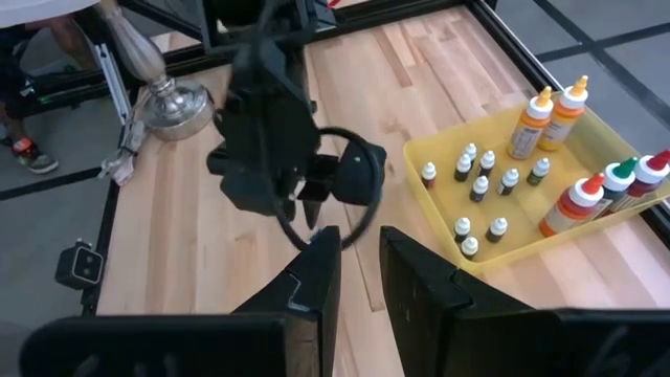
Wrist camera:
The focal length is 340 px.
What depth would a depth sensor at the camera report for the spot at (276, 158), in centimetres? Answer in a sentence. The spot at (276, 158) is at a depth of 25.3 centimetres.
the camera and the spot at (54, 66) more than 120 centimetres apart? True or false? True
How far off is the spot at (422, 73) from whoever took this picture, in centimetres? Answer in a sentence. The range from the camera to the spot at (422, 73) is 62.8 centimetres.
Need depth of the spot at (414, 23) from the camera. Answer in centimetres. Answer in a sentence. The spot at (414, 23) sits 71.8 centimetres from the camera.
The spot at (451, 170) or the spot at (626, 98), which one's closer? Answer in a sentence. Measured from the camera, the closer of the spot at (626, 98) and the spot at (451, 170) is the spot at (451, 170).
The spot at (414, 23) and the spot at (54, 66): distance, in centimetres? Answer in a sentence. distance from the spot at (414, 23) to the spot at (54, 66) is roughly 271.3 centimetres
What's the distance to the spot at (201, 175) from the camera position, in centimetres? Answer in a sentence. Measured from the camera, the spot at (201, 175) is 56.8 centimetres away.
